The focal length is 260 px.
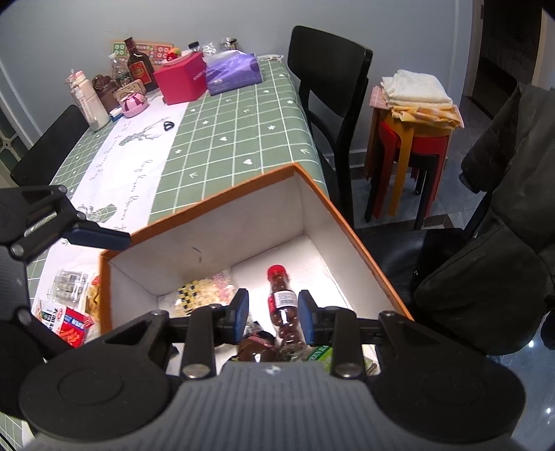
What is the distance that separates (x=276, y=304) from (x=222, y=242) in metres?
0.087

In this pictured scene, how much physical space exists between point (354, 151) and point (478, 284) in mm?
1033

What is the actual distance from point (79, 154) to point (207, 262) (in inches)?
29.24

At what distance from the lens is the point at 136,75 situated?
0.765m

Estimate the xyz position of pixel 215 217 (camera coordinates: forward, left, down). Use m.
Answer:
(0.242, 0.054, -0.017)

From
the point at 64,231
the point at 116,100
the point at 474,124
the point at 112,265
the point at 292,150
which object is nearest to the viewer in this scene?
the point at 64,231

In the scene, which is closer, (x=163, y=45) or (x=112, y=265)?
(x=112, y=265)

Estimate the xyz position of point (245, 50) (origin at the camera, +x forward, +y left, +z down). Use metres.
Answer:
(0.784, 0.106, -0.684)

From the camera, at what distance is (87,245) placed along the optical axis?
0.147 metres

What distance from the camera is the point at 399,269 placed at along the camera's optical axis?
0.624 metres

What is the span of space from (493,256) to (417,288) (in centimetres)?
19.0

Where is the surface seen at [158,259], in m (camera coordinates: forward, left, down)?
(0.248, 0.117, 0.025)

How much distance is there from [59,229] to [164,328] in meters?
0.108

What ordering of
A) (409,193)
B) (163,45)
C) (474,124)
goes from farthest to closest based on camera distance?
1. (474,124)
2. (409,193)
3. (163,45)

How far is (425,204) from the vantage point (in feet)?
3.174

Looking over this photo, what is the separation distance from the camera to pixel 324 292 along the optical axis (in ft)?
0.893

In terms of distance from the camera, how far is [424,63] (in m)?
0.805

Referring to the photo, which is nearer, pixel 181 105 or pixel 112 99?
pixel 181 105

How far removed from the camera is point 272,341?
238 millimetres

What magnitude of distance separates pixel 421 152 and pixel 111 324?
3.127 ft

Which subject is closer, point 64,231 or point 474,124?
point 64,231

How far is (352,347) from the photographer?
0.068 meters

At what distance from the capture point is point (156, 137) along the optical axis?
0.556 metres
